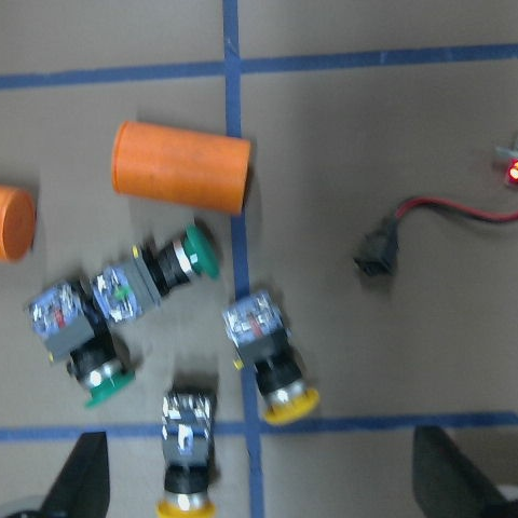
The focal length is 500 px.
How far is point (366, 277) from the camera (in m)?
0.336
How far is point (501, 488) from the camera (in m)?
0.335
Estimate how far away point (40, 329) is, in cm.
32.0
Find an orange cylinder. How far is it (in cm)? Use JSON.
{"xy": [167, 164], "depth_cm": 29.9}
